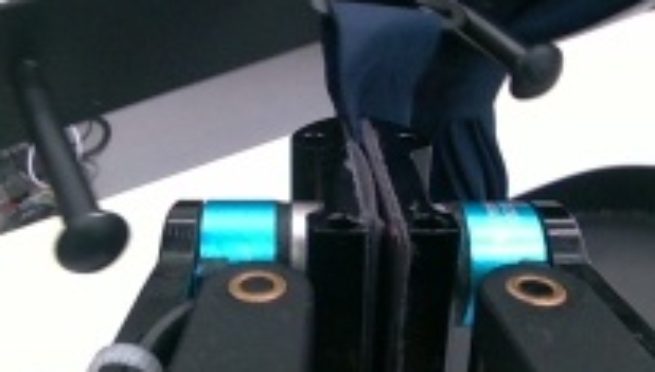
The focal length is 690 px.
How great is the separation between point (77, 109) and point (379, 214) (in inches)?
2.24

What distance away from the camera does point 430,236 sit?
8.2 cm

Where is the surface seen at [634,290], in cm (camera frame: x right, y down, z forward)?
(12.3, 4.2, 28.8)

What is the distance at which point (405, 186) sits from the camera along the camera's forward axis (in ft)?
0.30

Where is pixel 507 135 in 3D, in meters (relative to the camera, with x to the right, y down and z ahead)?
(0.093, -0.027, 0.365)

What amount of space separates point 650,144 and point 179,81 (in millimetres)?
289

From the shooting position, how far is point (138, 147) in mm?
1309

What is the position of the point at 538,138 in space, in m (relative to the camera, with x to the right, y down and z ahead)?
(0.108, -0.025, 0.360)

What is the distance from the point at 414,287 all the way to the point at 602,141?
29.6cm

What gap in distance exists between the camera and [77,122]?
114 mm

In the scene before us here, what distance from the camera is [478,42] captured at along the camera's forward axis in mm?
95

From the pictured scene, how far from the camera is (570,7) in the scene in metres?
0.11

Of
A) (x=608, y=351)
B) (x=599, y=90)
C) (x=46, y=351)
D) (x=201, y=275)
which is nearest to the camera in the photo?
(x=608, y=351)

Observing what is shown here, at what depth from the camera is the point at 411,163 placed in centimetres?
9.4

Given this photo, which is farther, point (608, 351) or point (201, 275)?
point (201, 275)

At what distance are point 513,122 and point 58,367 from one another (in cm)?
25.4

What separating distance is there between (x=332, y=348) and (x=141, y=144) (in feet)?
4.21

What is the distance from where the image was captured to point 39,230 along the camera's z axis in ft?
1.12

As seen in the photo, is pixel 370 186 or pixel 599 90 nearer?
pixel 370 186

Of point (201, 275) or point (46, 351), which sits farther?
point (46, 351)

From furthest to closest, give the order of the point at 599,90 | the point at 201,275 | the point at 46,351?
the point at 599,90, the point at 46,351, the point at 201,275

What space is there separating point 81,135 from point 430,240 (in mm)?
1334

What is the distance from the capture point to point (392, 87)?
97 mm
